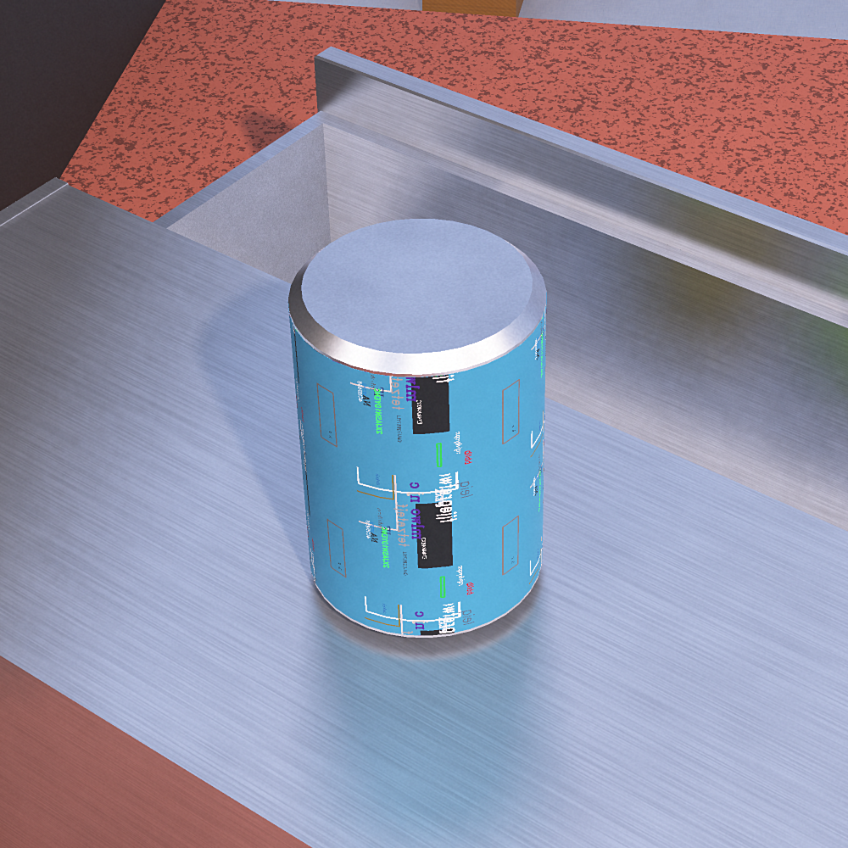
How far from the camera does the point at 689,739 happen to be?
590mm

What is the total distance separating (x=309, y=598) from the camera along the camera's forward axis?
0.639m

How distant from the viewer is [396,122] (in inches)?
35.93

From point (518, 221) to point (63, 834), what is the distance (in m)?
0.351

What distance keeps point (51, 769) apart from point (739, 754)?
218mm

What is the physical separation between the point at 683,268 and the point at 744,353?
0.043 metres

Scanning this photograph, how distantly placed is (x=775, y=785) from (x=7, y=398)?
1.008ft

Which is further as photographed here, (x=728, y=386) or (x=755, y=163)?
(x=755, y=163)

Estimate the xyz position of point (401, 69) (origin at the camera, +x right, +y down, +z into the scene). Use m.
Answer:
(-0.014, -0.213, 1.222)

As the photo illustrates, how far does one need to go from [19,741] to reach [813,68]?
2.421 feet

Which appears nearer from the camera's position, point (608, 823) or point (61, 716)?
point (608, 823)

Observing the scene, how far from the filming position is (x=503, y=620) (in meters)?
0.629

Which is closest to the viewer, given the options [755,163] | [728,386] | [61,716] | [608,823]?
[608,823]

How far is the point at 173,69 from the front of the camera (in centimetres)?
122.9

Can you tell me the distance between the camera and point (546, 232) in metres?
0.879

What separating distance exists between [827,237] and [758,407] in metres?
0.087

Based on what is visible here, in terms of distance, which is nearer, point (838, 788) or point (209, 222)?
point (838, 788)

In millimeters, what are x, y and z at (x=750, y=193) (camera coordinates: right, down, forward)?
(178, -125, 1108)

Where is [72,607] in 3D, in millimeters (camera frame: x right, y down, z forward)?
(-110, 58, 639)

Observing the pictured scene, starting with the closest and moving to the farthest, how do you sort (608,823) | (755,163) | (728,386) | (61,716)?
(608,823) → (61,716) → (728,386) → (755,163)

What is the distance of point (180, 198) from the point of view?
1119 millimetres

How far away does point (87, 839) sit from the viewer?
0.656 meters

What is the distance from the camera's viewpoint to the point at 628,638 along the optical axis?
0.622m
